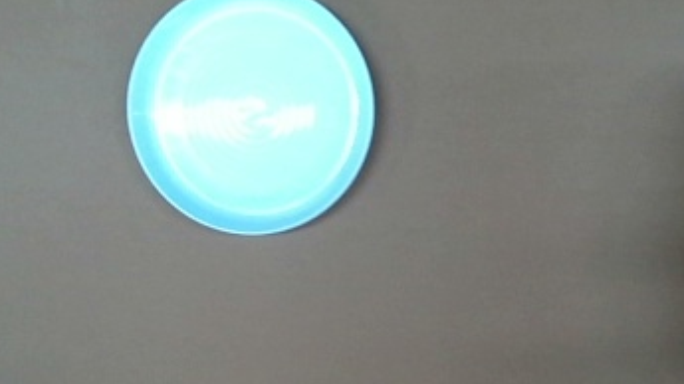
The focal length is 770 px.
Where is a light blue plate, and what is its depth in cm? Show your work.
Location: (250, 86)
Edges: (127, 108), (373, 108)
Apparent span = 373 − 127 = 246 px
Physical span ≈ 18.5 cm
Distance from the camera = focal length × physical span ÷ apparent span = 770 × 18.5 ÷ 246 = 57.9 cm
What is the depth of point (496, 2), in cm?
56.5
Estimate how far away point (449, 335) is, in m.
0.603
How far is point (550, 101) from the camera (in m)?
0.573
